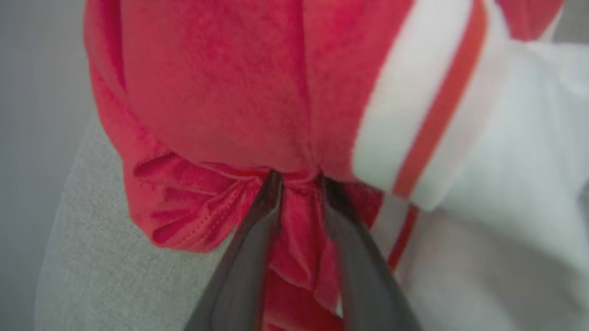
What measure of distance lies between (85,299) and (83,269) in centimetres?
1.6

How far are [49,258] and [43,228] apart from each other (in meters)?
0.018

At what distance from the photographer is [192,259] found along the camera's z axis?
100mm

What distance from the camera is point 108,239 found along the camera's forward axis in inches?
4.26

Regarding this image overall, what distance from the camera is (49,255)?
0.121 meters

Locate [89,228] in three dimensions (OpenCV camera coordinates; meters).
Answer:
(-0.106, 0.037, 0.112)

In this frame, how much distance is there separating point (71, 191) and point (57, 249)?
0.115ft

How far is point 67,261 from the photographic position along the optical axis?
11.6 centimetres

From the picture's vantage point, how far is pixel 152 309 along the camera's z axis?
3.99 inches

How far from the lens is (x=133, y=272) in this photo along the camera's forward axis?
0.340 feet

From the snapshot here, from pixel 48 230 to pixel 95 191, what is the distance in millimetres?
48

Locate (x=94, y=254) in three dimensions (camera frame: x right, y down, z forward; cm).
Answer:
(-10.1, 5.0, 11.0)

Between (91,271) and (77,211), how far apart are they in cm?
3.2

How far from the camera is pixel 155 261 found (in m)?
0.102

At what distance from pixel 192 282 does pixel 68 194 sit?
3.50 inches

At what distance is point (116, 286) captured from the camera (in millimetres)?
106

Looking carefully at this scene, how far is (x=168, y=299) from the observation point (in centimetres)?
10.0

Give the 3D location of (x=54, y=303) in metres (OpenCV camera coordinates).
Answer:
(-0.137, 0.084, 0.119)
